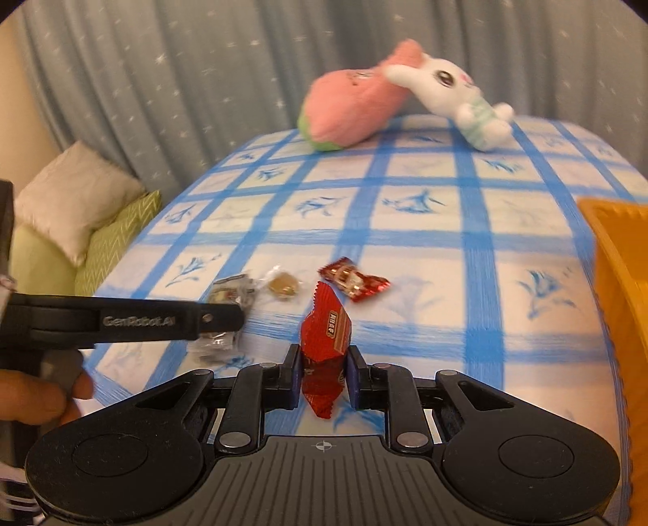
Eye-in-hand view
The real-world width of the red snack packet at (327, 325) is close to 1.8 cm.
The object referred to as the red snack packet at (327, 325) is roughly 6.1 cm long.
Relative to the camera, the red snack packet at (327, 325) sits at a depth of 13.0 cm.
